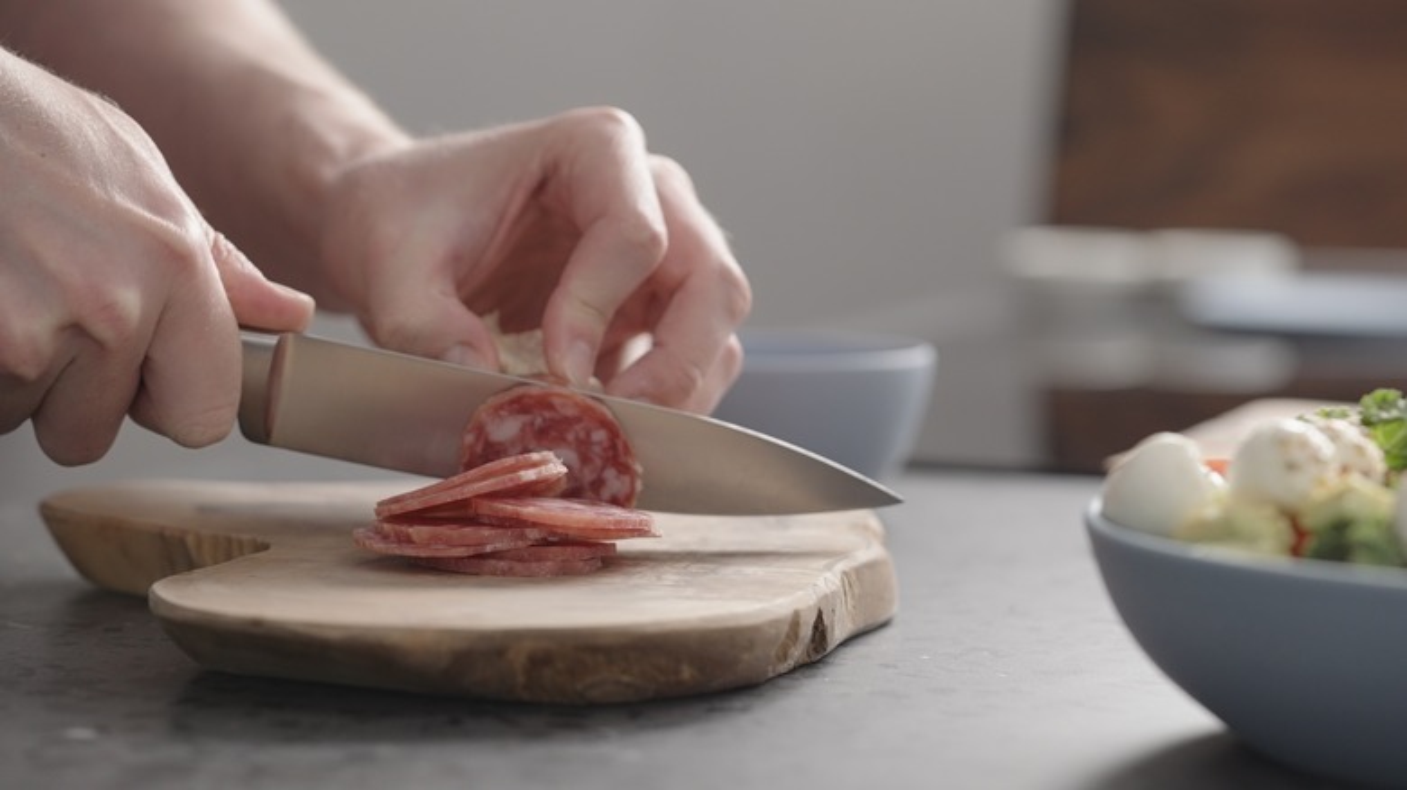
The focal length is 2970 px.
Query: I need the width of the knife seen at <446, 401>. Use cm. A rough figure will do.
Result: 4
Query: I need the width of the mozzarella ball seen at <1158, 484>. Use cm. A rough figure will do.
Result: 3
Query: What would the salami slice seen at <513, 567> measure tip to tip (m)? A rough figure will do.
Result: 0.06
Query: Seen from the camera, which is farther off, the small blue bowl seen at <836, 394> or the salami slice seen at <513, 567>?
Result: small blue bowl
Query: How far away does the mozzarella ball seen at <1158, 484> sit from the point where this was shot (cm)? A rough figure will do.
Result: 77
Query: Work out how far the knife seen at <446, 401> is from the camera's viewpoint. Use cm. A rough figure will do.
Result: 100
